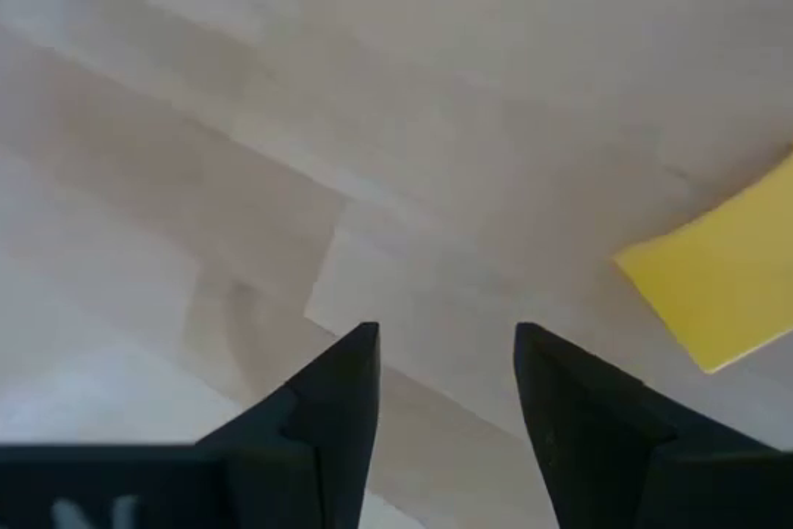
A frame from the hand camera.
<question>How far the fingers are from the yellow block in centimeters?</question>
<answer>7 cm, roughly.</answer>
